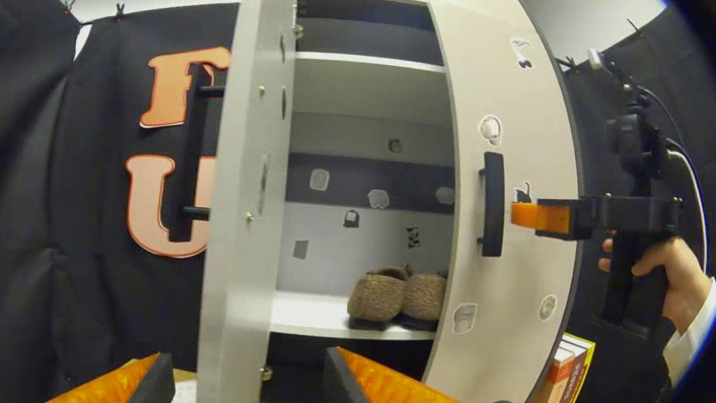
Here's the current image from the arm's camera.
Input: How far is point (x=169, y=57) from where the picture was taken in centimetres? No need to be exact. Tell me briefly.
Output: Somewhere near 90 cm.
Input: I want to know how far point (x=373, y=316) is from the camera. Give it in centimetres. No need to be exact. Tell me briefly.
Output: 46 cm from the camera.
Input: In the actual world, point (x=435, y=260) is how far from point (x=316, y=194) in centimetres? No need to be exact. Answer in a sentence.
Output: That's roughly 33 cm.
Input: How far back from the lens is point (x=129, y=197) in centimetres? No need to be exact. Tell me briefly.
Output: Around 83 cm.
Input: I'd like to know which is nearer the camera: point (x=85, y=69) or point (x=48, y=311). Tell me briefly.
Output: Looks like point (x=48, y=311).
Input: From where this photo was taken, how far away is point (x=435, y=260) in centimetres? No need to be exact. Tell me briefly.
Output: 74 cm or so.
